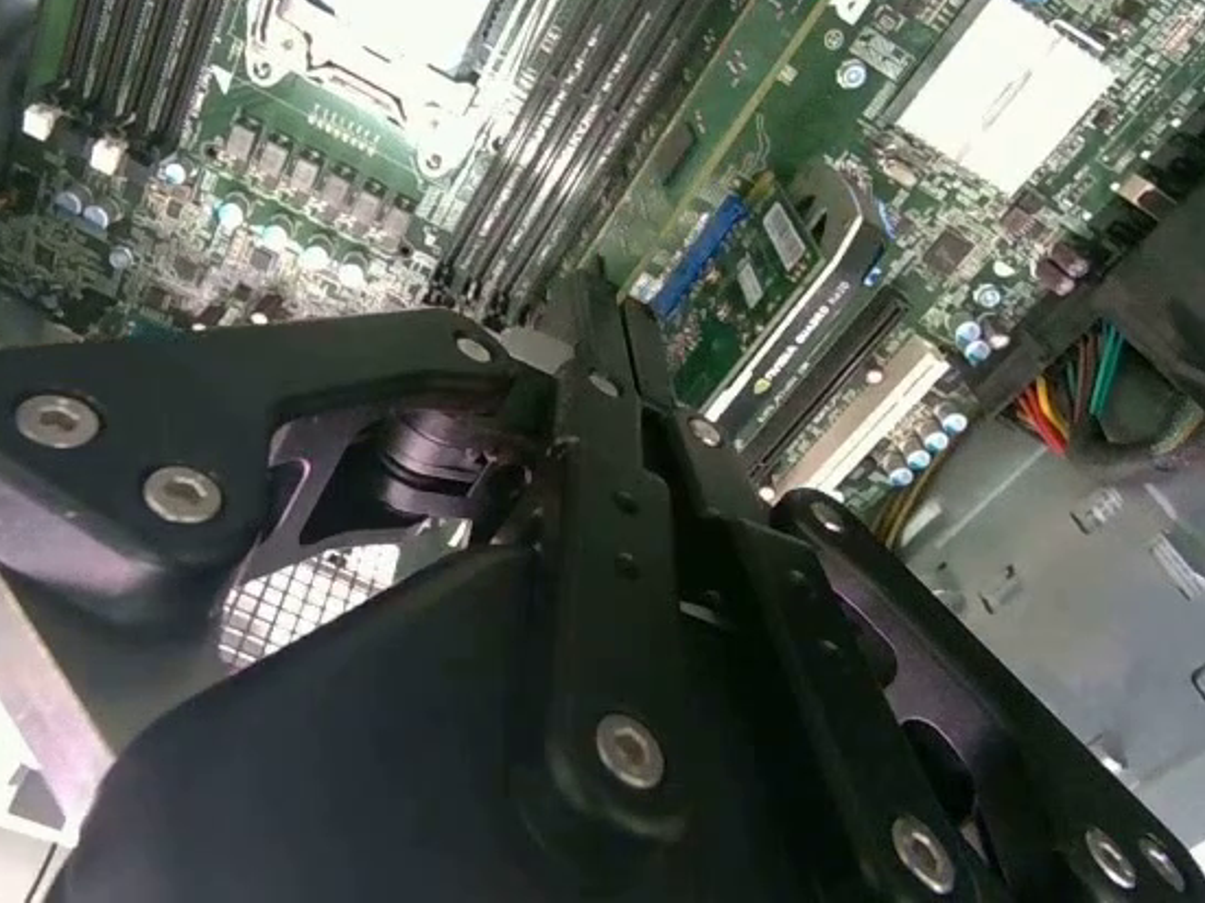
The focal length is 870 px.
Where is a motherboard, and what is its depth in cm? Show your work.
Pixel: (847, 106)
Edges: (7, 180), (1171, 180)
Size in the image = 1171 − 7 = 1164 px
Actual size ≈ 35.8 cm
Depth = focal length × actual size / size in the image = 870 × 35.8 / 1164 = 26.8 cm
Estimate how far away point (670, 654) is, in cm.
7.7
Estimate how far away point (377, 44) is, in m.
0.242
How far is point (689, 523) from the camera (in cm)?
11.2
